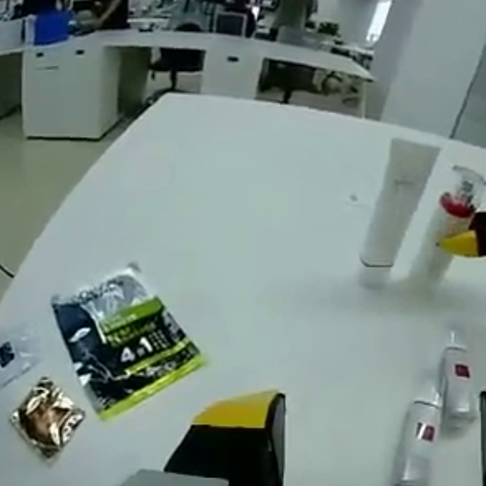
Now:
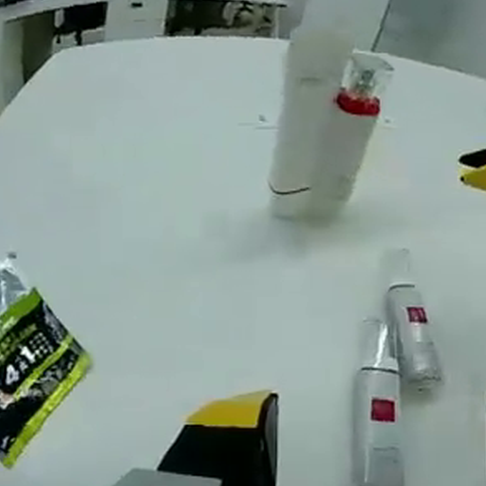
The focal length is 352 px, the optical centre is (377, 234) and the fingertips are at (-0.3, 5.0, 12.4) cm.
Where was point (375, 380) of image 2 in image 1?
[422, 411]
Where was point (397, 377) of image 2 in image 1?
[440, 411]
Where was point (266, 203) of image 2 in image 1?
[355, 270]
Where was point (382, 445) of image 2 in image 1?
[418, 456]
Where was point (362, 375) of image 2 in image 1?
[413, 407]
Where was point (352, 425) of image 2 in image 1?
[400, 442]
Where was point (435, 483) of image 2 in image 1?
out of view
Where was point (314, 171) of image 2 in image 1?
[399, 253]
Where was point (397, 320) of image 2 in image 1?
[446, 372]
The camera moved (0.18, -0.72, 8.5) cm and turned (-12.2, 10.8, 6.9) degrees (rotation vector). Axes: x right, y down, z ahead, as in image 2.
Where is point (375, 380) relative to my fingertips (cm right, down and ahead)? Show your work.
Same point in image 1: (422, 411)
Lens distortion: too large to triangulate
Depth ≈ 21.0 cm
Right of the camera ≈ -0.1 cm
Down from the camera ≈ 9.3 cm
From the fingertips = (right, down, depth) - fingertips = (-0.1, 9.3, 21.0) - (-0.3, 5.0, 12.4) = (0.2, 4.3, 8.6) cm
Between the fingers? no
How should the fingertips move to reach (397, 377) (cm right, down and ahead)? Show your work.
Same point in image 1: (440, 411)
Lens distortion: too large to triangulate
Depth ≈ 21.7 cm
Right of the camera ≈ 1.3 cm
Down from the camera ≈ 9.4 cm
From the fingertips = (right, down, depth) - fingertips = (1.3, 9.4, 21.7) - (-0.3, 5.0, 12.4) = (1.6, 4.4, 9.3) cm
Between the fingers? no
